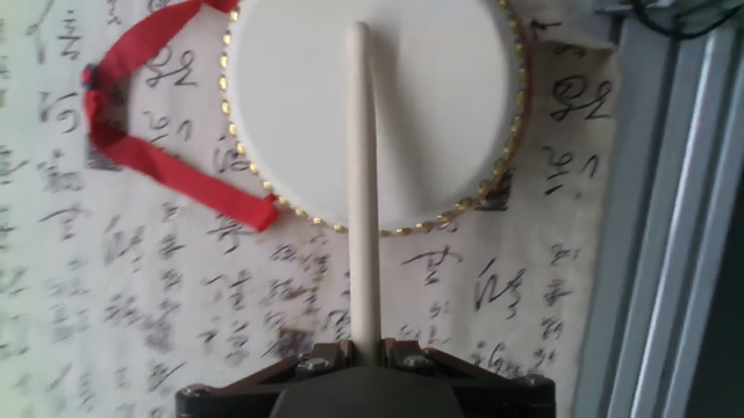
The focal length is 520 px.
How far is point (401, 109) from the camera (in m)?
0.27
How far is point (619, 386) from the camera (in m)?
0.41
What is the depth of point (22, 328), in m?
0.47
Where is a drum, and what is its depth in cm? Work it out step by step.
Position in the image: (448, 53)
Endpoints: (228, 117), (526, 117)
Size in pixels = 526 - 228 = 298 px
True size ~ 15.9 cm
Depth = focal length * true size / size in pixels = 520 * 15.9 / 298 = 27.7 cm
